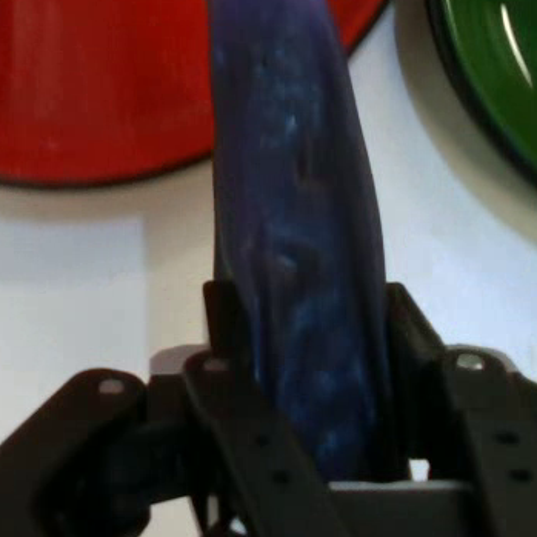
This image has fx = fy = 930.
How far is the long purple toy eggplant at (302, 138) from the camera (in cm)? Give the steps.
Real span ≈ 2.6 cm
Opposite edges: (216, 146), (360, 134)
Span in pixels = √((360 - 216)² + (146 - 134)²) = 144 px
Distance from the camera = focal length × real span / span in pixels = 930 × 2.6 / 144 = 16.8 cm
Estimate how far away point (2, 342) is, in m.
0.340
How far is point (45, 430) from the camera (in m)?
0.123
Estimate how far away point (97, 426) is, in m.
0.123
